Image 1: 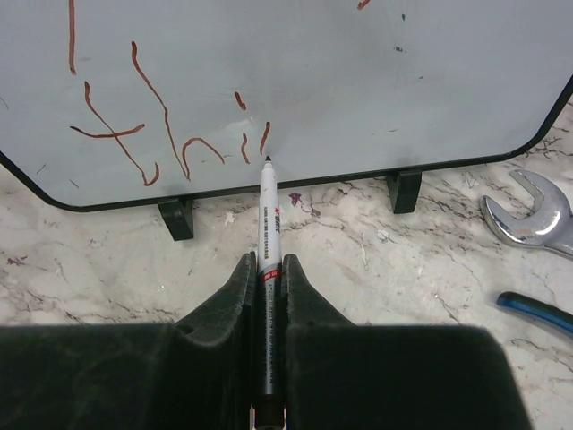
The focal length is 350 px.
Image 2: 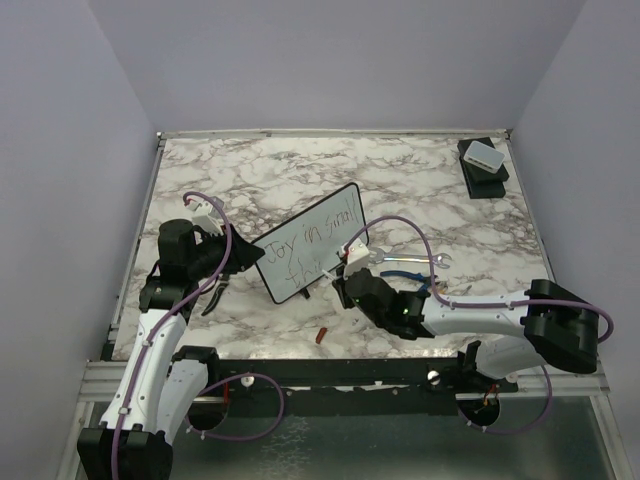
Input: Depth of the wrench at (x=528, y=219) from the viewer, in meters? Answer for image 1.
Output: around 0.214 meters
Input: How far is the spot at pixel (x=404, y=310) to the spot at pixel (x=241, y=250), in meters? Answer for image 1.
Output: around 0.109 meters
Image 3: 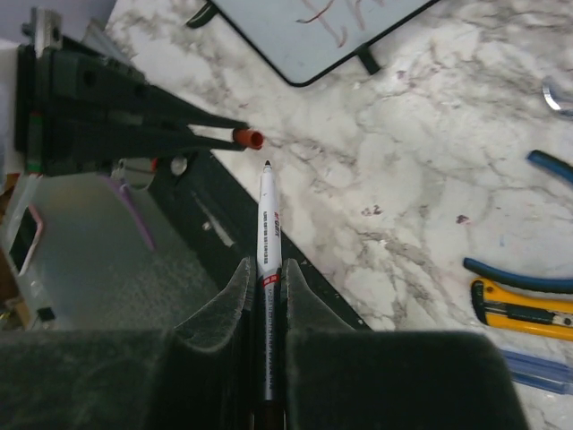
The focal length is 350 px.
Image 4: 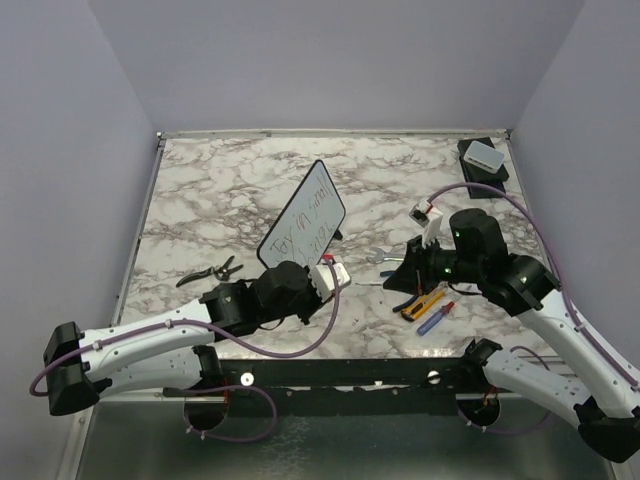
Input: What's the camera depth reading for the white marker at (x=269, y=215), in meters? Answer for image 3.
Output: around 0.158 meters
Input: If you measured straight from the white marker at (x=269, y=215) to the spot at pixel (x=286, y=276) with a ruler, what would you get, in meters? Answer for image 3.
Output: around 0.047 meters
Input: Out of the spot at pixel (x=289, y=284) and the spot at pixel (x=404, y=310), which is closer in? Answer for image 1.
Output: the spot at pixel (x=289, y=284)
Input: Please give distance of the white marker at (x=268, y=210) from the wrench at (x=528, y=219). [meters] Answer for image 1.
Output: around 0.166 meters
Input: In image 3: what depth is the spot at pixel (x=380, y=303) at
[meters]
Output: around 0.354 meters
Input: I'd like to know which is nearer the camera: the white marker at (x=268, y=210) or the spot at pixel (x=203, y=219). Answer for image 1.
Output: the white marker at (x=268, y=210)
